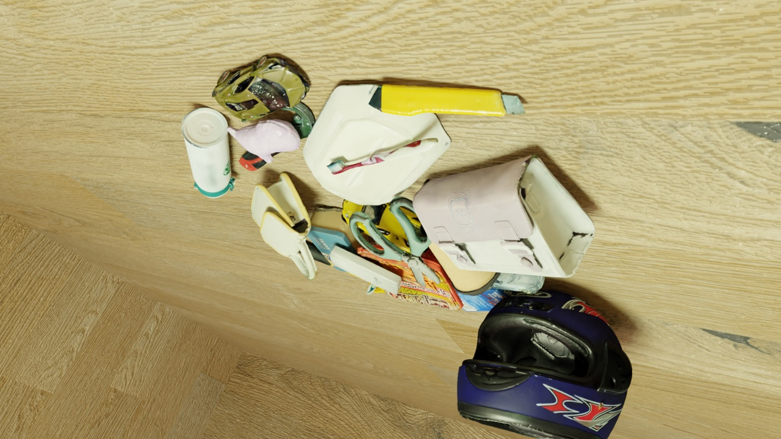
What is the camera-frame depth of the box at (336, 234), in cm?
104.4
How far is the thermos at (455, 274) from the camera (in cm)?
86.6
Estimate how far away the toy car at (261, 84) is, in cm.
71.4
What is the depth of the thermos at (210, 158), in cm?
93.1
